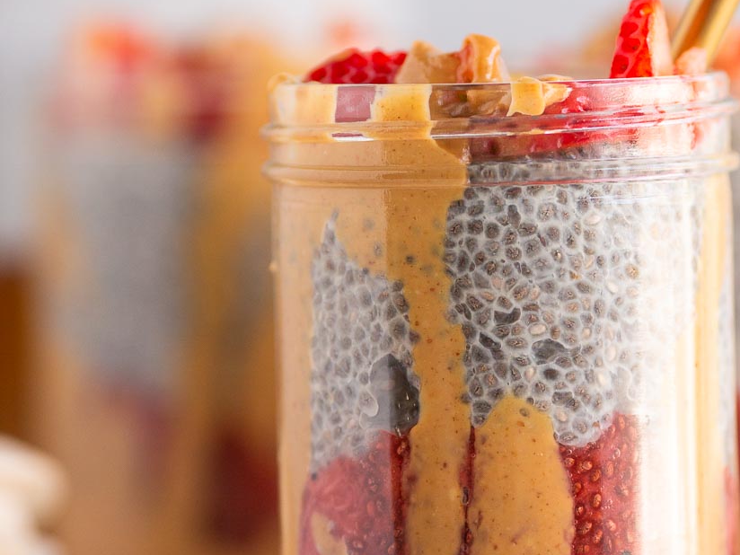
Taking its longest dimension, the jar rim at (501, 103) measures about 3.0 in.
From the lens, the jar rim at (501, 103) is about 15.9 in away.
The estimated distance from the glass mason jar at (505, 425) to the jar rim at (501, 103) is 2.1 in.
